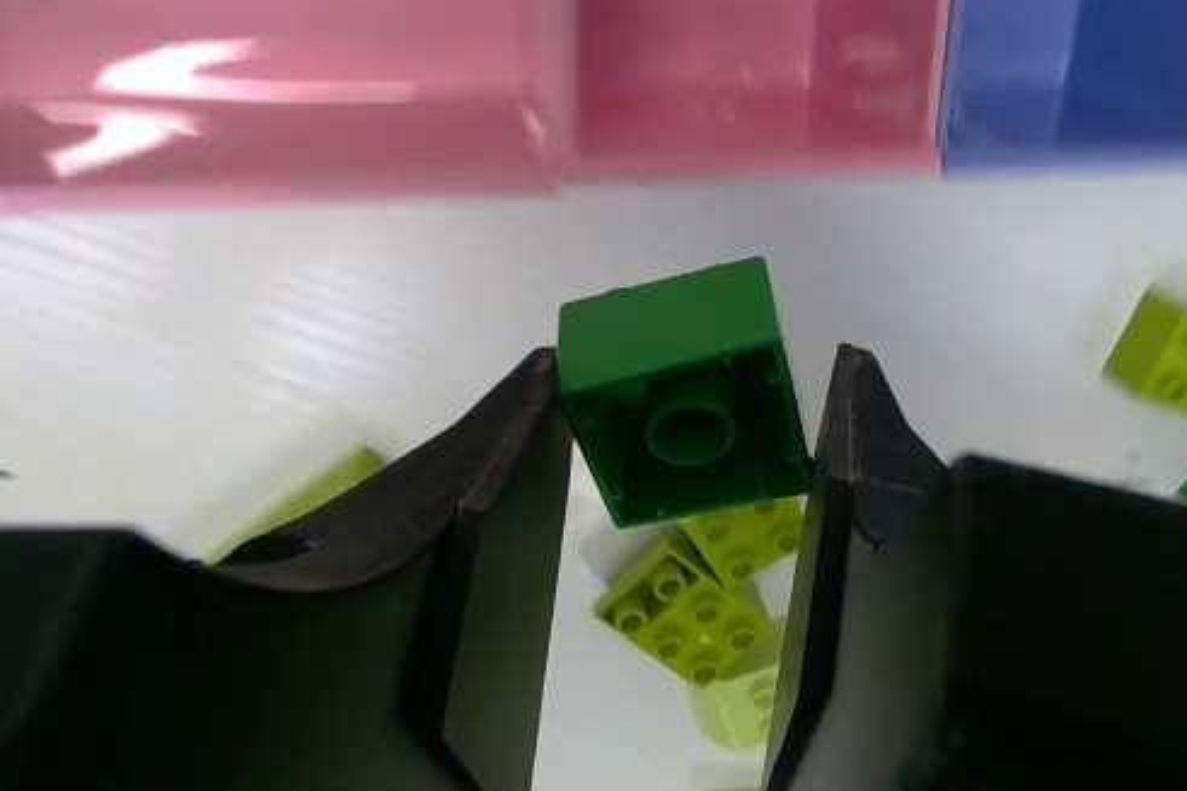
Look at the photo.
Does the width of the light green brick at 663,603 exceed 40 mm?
No
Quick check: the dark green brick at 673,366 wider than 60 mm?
No
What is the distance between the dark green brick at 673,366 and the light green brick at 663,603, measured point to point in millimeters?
170 mm
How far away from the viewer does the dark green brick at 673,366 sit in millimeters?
134 mm
